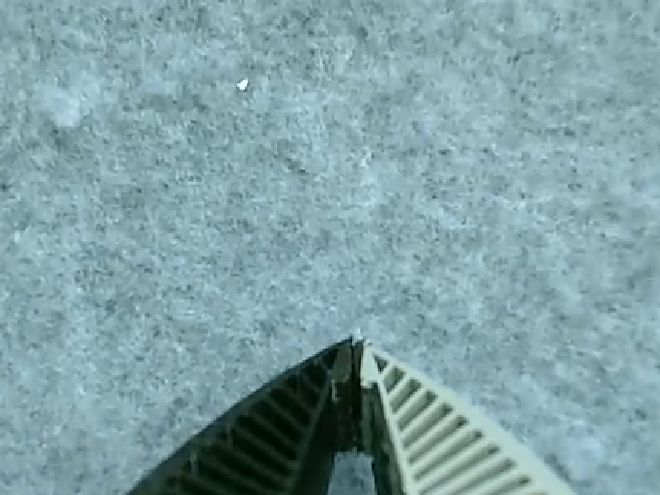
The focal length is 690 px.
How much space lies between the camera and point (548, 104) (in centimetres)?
11.9

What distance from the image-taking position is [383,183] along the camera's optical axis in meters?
0.126

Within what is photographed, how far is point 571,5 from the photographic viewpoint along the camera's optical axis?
0.119 m

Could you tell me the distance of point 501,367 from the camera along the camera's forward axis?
11.9cm

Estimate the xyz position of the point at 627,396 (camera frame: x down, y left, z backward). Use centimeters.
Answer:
(2.5, -5.0, -11.2)

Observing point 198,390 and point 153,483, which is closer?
point 153,483

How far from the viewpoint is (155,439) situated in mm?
136

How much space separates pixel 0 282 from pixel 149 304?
0.112 ft

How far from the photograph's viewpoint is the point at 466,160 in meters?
0.122

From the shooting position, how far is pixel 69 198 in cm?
14.5

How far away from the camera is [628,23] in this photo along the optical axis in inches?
4.57

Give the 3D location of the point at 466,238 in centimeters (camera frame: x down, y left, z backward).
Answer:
(-0.2, -2.4, -12.2)

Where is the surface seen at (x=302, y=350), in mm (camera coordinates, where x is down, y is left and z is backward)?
(19, 5, -128)

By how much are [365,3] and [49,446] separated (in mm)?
106

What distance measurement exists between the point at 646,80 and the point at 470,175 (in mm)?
33

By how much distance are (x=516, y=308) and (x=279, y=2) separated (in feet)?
0.239

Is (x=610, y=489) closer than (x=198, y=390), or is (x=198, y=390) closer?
(x=610, y=489)

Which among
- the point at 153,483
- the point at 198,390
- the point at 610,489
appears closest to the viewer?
the point at 153,483

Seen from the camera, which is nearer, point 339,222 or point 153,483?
point 153,483

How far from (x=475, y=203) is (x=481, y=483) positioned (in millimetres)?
52

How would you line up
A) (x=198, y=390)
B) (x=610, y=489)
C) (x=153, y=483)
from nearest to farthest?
(x=153, y=483) → (x=610, y=489) → (x=198, y=390)

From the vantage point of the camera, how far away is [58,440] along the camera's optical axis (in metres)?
0.142

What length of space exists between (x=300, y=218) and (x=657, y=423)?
0.072 meters
